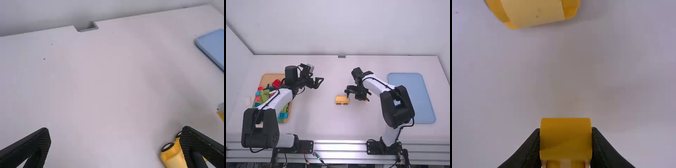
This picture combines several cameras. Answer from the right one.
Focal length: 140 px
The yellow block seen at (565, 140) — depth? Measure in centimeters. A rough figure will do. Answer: about 8 centimeters
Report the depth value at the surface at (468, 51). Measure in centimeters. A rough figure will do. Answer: about 12 centimeters
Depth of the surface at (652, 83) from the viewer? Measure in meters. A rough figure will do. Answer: about 0.13 meters
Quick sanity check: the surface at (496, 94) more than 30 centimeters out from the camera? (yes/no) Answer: no
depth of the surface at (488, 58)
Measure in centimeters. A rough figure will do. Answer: about 12 centimeters
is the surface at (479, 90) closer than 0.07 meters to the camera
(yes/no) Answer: no
